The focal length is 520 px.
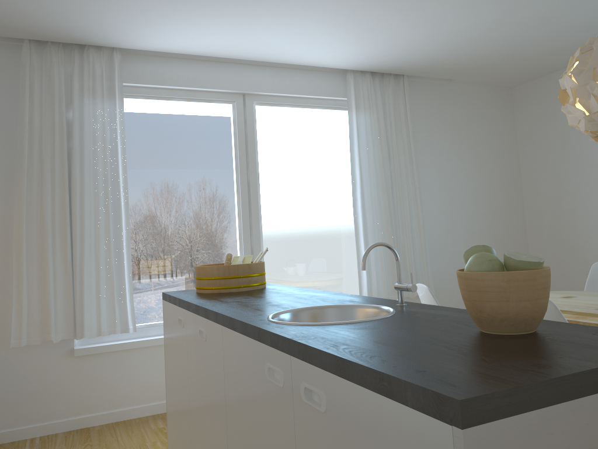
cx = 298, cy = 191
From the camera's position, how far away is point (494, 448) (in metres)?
0.74

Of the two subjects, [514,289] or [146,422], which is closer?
[514,289]

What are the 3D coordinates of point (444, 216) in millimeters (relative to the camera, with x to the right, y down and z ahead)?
(1428, 242, 5067)

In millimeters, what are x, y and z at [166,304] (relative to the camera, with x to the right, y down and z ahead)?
(-716, 608, 2784)

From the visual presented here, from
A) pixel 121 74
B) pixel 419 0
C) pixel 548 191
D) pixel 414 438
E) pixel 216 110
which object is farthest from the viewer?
pixel 548 191

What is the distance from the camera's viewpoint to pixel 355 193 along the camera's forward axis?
464 cm

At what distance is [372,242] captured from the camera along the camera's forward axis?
457cm

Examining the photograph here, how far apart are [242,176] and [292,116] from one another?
0.74 metres

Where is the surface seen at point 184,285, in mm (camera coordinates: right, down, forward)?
(-899, 733, 4048)

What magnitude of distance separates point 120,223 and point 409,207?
2555 millimetres

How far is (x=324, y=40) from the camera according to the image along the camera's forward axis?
396 cm

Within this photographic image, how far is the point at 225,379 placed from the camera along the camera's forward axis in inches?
70.0

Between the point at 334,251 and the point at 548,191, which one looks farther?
the point at 548,191

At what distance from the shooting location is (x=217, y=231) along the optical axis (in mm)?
4206

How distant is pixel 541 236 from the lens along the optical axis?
17.5 ft

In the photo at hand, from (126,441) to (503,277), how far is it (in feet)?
9.79

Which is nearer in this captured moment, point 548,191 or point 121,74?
point 121,74

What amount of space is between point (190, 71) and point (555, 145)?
142 inches

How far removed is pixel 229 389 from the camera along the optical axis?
1.73 metres

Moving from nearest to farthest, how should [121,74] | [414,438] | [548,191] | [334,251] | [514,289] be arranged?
[414,438] → [514,289] → [121,74] → [334,251] → [548,191]

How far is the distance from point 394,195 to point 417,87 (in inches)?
45.6

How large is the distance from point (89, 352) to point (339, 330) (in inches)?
112

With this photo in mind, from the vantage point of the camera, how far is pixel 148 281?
3.94m
